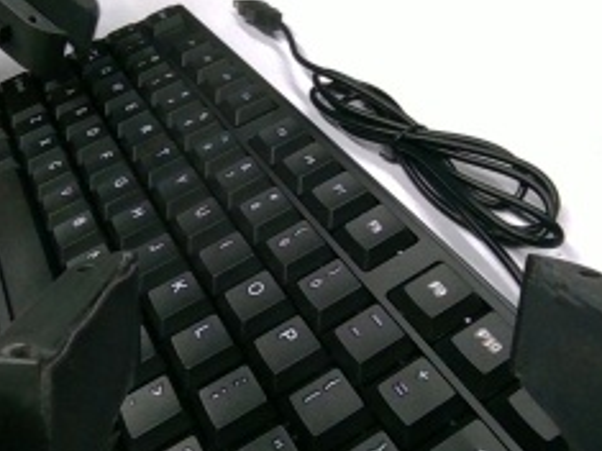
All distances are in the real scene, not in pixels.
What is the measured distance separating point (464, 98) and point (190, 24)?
0.136 m

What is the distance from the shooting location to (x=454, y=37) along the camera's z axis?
267 millimetres

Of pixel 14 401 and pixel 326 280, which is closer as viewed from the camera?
pixel 14 401

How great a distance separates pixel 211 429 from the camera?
13.3cm

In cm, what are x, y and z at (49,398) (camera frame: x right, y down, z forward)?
(-2.9, 2.0, 6.2)

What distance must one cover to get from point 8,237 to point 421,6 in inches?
8.76

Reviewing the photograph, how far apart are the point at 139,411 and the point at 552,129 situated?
17.7cm

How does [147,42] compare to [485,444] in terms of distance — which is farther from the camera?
[147,42]

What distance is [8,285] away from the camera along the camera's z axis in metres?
0.177

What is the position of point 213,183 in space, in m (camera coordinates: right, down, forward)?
(-0.030, -0.014, 0.192)

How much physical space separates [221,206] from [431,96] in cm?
10.7

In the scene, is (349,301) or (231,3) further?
(231,3)

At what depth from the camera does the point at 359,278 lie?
158 millimetres

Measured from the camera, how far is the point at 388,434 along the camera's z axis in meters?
0.129

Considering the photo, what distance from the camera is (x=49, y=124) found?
23.4 centimetres

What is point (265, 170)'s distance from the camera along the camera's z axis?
0.637 feet

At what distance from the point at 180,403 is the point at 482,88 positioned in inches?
6.95

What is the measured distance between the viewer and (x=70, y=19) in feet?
0.718

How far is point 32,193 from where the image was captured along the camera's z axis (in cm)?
21.0

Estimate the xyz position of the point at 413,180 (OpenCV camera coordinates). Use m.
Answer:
(0.040, -0.016, 0.203)

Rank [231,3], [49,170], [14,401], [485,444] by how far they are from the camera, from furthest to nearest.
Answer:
[231,3], [49,170], [485,444], [14,401]

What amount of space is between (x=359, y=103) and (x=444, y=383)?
14.0cm

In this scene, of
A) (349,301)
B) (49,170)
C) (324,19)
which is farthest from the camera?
(324,19)
